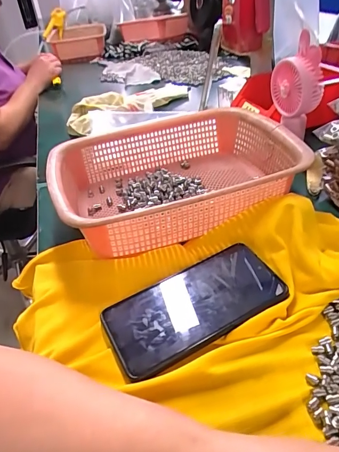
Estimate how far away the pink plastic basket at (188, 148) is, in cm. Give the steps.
Edge pixels: (55, 208), (311, 149)
Physical span across the view ≈ 33.6 cm
Span in the image = √((311 - 55)² + (208 - 149)²) = 263 px
Focal length ≈ 360 px
Depth = focal length × physical span / span in the image = 360 × 33.6 / 263 = 46.0 cm
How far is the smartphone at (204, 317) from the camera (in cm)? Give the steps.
Edge pixels: (114, 353), (274, 272)
Physical span across the view ≈ 16.4 cm
Span in the image = √((274 - 114)² + (353 - 272)²) = 179 px
Depth = focal length × physical span / span in the image = 360 × 16.4 / 179 = 33.0 cm
